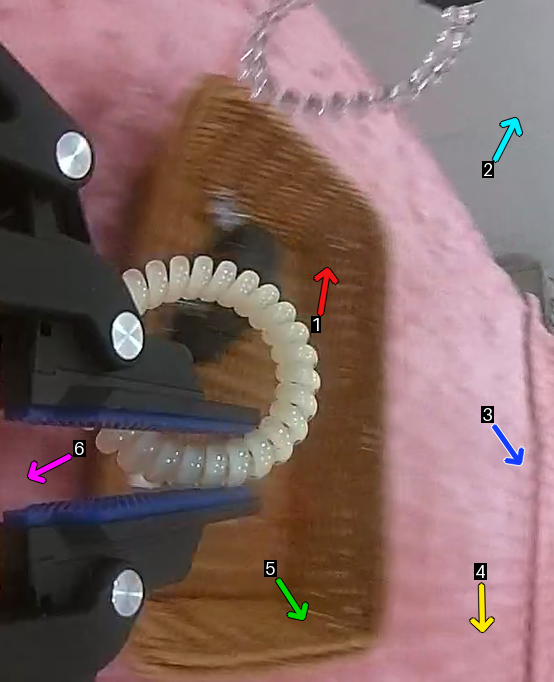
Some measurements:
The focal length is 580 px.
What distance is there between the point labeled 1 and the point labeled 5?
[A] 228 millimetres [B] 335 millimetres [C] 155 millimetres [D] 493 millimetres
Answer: [A] 228 millimetres
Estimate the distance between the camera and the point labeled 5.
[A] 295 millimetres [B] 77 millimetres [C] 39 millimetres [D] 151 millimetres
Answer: [A] 295 millimetres
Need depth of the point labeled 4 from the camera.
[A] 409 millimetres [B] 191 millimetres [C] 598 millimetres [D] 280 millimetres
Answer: [C] 598 millimetres
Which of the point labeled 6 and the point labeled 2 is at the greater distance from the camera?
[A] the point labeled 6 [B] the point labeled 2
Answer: [B] the point labeled 2
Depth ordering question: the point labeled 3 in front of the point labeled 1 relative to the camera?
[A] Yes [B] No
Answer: [B] No
